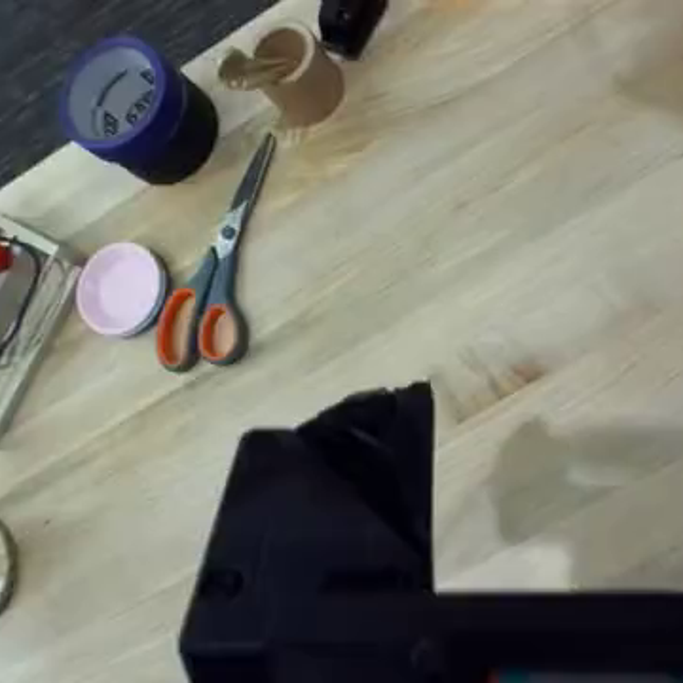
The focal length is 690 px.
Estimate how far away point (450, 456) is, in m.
0.49
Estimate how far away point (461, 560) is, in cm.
47.5
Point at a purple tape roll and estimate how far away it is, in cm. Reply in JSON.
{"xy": [137, 103], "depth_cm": 56.2}
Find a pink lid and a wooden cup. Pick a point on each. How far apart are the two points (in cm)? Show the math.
Pink lid: at (122, 291), depth ≈ 57.8 cm
Wooden cup: at (289, 78), depth ≈ 51.9 cm
Gap across the image ≈ 21.7 cm
Depth gap = 57.8 - 51.9 = 5.9 cm
Total distance = √(gap across the image² + depth gap²) = √(21.7² + 5.9²) = 22.5 cm
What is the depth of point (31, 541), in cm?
56.6
